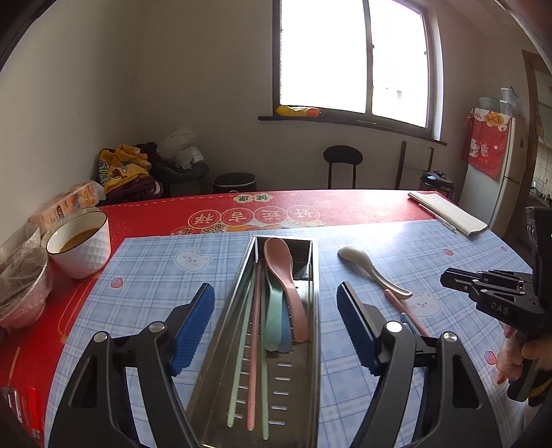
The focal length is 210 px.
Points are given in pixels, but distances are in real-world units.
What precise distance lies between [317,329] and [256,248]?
163mm

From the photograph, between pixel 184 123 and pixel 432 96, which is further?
pixel 432 96

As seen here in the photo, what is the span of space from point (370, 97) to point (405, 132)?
35.7cm

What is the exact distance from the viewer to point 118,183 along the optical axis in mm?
600

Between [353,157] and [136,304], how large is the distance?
126.9 centimetres

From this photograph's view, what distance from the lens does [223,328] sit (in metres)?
0.177

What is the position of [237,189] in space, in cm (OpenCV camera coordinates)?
(-18.5, -20.0, 105.0)

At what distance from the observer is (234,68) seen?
0.935 metres

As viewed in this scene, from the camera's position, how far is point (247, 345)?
199 millimetres

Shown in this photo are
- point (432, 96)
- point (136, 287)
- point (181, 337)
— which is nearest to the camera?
point (181, 337)

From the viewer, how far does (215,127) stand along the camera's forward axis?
3.558ft

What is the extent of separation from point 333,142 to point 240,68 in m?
0.722

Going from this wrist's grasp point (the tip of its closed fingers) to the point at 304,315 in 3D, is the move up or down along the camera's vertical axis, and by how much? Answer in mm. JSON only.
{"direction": "down", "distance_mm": 58}

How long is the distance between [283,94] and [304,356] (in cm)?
138.5

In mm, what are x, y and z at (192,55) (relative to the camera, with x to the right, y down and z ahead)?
(-473, -1002, 845)

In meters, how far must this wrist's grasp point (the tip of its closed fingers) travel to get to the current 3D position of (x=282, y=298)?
0.106

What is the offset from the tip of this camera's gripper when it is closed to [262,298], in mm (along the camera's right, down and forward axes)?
(-15, 50, 120)

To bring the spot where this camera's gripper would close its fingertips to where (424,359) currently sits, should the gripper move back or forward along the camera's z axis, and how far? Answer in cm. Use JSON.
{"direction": "back", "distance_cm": 7.6}

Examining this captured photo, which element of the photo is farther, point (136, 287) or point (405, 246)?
point (405, 246)

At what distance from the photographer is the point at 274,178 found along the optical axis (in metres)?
1.273

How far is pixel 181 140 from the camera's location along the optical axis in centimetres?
90.2

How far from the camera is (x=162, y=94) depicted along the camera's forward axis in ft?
3.041

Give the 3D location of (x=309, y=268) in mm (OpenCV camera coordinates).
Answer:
(49, 56, 292)

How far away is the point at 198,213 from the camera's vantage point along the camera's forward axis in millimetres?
464

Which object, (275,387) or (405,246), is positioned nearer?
(275,387)

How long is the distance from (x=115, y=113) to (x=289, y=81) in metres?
1.046

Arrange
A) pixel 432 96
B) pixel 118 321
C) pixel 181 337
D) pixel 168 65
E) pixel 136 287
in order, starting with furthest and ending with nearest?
1. pixel 432 96
2. pixel 168 65
3. pixel 136 287
4. pixel 118 321
5. pixel 181 337
